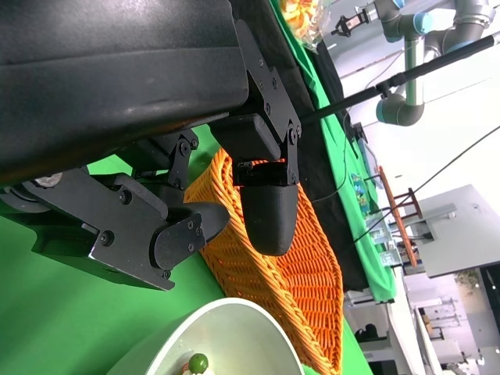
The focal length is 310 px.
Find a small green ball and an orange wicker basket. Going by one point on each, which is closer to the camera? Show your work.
Small green ball: pixel (198, 362), depth ≈ 24.4 cm
Orange wicker basket: pixel (298, 285), depth ≈ 45.1 cm
Depths: 24.4 < 45.1
Answer: small green ball
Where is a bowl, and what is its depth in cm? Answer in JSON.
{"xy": [242, 340], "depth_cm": 27.7}
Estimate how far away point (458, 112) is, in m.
1.71
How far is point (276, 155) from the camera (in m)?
0.14
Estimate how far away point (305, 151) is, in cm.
85.0
